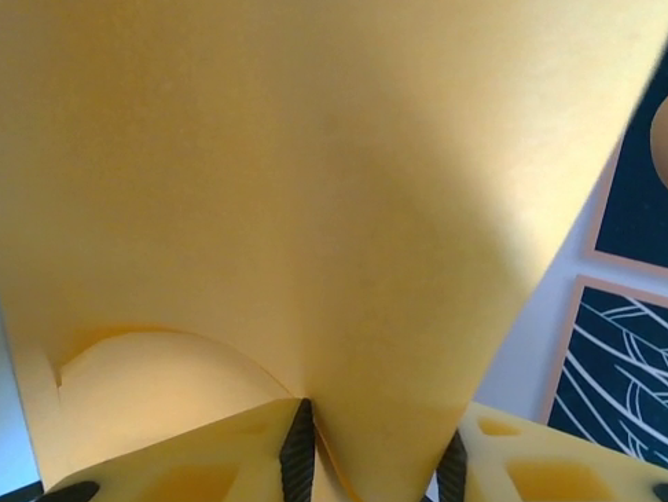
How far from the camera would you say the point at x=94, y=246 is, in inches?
About 3.9 in
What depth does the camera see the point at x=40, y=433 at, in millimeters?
About 108 mm
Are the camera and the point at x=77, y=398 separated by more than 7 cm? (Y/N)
Y
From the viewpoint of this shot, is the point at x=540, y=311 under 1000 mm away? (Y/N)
Y
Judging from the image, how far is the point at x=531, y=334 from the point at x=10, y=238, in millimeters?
About 592 mm
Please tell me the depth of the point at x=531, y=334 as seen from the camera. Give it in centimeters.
About 60.6 cm
